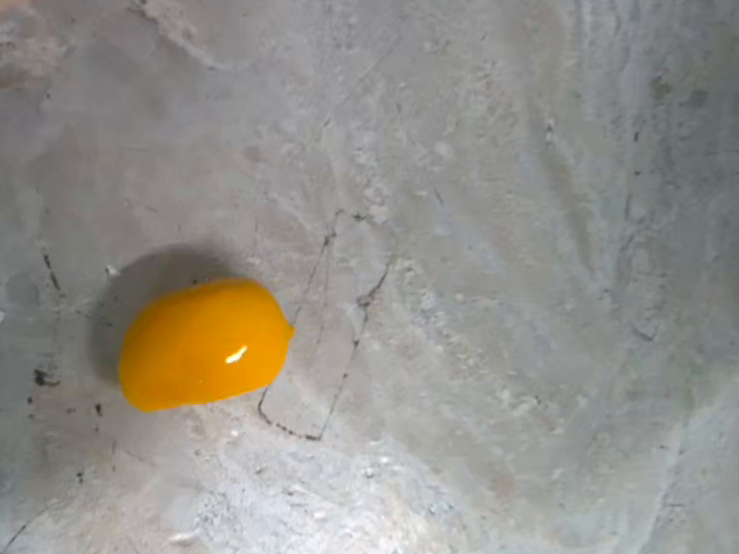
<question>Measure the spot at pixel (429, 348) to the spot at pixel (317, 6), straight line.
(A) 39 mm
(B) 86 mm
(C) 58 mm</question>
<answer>B</answer>
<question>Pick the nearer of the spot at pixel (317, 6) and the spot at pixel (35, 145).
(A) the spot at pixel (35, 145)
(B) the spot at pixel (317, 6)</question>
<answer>A</answer>
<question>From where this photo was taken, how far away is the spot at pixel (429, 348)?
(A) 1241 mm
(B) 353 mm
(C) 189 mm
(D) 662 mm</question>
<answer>C</answer>
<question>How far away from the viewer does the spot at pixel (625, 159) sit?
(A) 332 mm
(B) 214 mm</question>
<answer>B</answer>
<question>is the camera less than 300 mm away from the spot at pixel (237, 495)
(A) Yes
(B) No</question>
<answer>A</answer>
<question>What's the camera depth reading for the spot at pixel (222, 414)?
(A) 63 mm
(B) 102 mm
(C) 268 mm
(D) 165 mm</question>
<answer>D</answer>
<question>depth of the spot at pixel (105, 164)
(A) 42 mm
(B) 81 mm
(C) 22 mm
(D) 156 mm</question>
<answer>D</answer>
